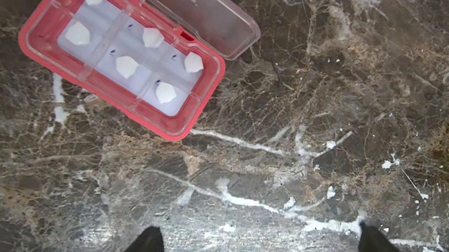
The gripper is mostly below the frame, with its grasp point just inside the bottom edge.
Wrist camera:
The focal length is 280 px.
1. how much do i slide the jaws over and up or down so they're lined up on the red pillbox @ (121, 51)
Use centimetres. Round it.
The move is 9 cm left and 2 cm up.
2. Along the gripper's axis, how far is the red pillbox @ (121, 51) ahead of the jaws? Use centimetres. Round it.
Still 12 cm.
